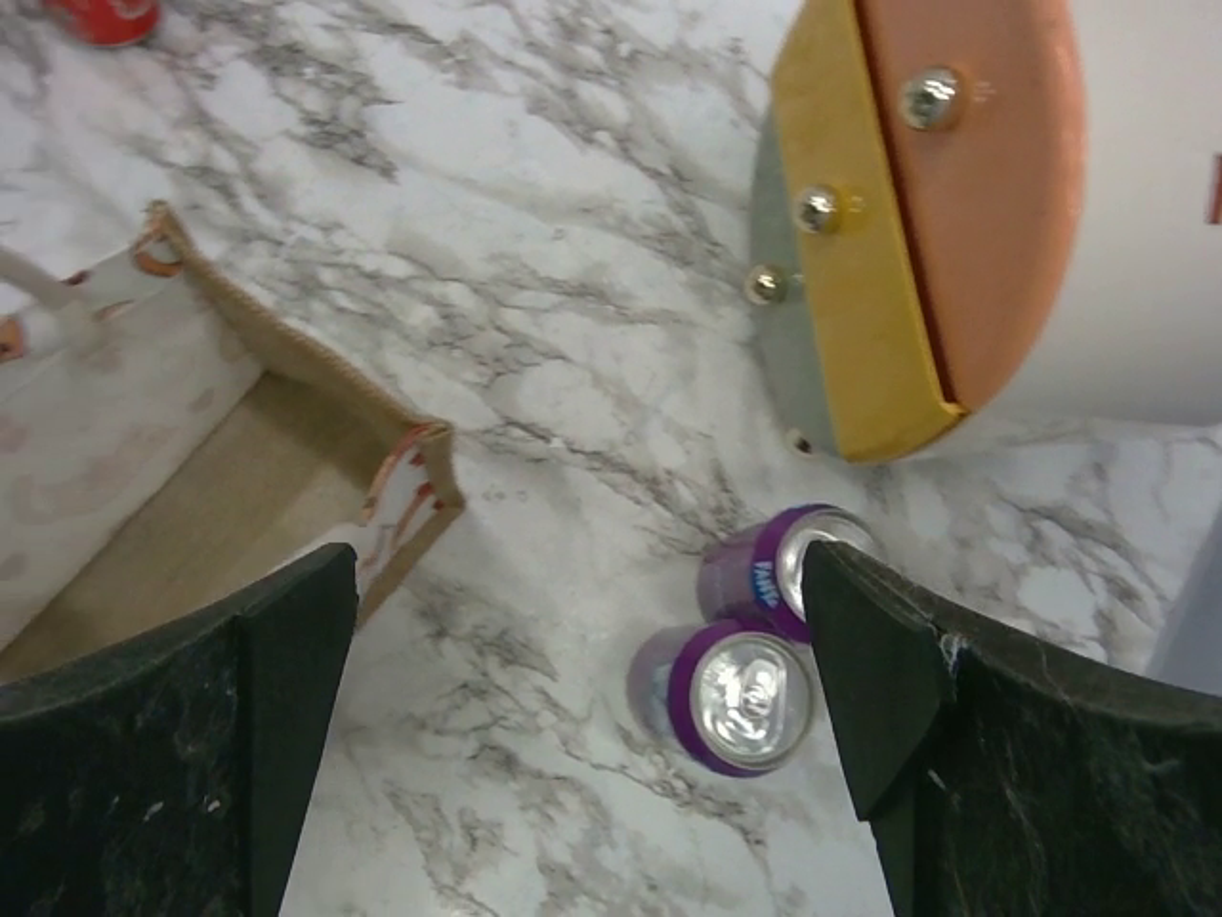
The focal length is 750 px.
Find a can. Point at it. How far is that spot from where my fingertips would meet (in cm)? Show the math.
Where the fingertips would meet: pixel (580, 554), depth ~ 14.9 cm
Can: pixel (722, 688), depth ~ 30.3 cm
Ahead = object depth - fingertip depth = 30.3 - 14.9 = 15.4 cm
Right of the fingertips ~ 5.0 cm
Down from the fingertips ~ 7.3 cm
Distance = sqrt(ahead**2 + right**2 + down**2) = sqrt(15.4**2 + 5.0**2 + 7.3**2) = 17.8 cm
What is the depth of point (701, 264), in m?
0.478
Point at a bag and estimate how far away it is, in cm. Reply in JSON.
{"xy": [188, 444], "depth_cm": 37.8}
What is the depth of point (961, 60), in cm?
26.7
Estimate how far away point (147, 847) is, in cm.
8.0
